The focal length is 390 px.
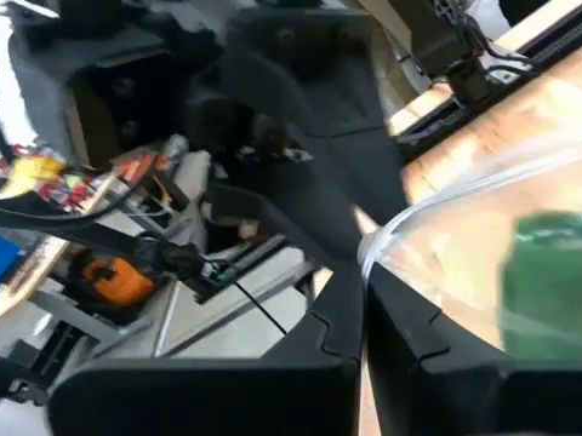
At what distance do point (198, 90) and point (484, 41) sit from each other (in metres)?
0.536

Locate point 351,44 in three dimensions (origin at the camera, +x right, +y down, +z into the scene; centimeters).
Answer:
(2.2, -6.4, 14.3)

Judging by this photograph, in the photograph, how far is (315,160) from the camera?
132 millimetres

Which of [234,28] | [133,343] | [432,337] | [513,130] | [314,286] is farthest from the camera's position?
[133,343]

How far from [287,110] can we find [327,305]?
0.260ft

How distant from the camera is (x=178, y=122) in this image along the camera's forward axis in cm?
17.5

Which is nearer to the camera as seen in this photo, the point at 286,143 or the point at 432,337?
the point at 432,337

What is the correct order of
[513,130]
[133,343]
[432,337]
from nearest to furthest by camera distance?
1. [432,337]
2. [513,130]
3. [133,343]

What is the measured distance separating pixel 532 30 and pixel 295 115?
696 mm

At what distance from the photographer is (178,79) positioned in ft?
0.542

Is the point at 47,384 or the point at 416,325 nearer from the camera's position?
the point at 416,325

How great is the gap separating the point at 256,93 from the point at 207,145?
0.161 ft

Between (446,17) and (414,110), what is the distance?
0.245 meters

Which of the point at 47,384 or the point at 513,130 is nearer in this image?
the point at 513,130

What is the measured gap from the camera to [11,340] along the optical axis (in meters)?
3.379

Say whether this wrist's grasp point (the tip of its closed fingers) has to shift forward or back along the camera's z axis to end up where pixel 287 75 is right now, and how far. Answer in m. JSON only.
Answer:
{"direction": "forward", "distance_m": 0.022}

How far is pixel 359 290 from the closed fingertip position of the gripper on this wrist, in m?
0.024

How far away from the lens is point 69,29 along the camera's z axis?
0.139 metres

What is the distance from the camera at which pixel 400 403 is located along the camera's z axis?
0.069m

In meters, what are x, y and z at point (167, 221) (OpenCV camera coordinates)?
(-1.219, 0.031, 4.051)

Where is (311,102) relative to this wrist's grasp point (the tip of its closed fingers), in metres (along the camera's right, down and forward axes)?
(-0.013, -0.057, 0.024)

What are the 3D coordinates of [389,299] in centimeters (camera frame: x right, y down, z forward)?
(2.0, 1.7, 7.9)

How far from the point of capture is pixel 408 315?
0.072 metres

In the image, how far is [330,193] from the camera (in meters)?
0.176

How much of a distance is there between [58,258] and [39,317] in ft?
3.493

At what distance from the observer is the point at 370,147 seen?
0.131 metres

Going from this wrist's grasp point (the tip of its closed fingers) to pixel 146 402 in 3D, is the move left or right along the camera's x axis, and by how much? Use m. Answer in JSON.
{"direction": "left", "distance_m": 0.032}
